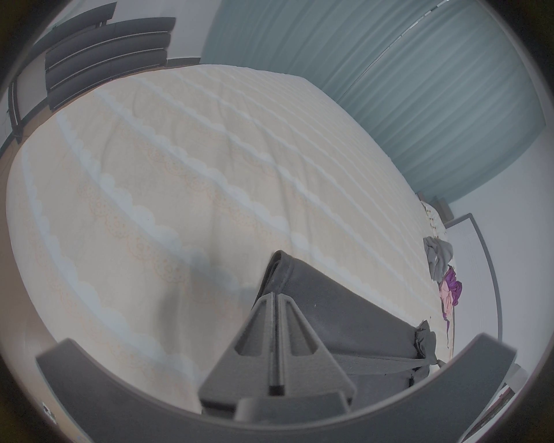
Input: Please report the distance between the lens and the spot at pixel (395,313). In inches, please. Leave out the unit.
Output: 8.2
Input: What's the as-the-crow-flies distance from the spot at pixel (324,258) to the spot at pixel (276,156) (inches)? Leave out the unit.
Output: 6.2
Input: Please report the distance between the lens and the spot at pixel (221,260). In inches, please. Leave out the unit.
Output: 4.7
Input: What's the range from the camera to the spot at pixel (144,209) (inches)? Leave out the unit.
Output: 4.0
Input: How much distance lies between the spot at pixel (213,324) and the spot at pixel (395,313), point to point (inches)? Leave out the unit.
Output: 12.2
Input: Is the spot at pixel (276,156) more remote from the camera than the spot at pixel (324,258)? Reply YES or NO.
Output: YES.
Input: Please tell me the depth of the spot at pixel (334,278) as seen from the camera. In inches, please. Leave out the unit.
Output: 6.7
